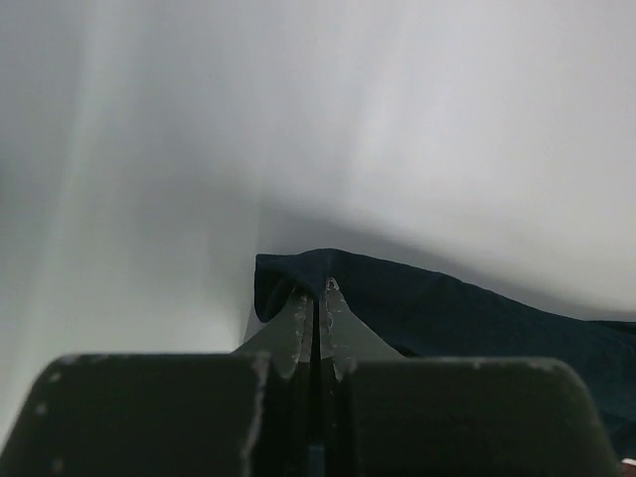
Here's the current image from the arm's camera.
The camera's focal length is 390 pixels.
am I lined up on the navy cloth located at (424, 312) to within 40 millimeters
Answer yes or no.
No
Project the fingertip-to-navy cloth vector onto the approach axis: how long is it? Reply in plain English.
Looking down the gripper's axis, the fingertips are behind the navy cloth by 10 millimeters.
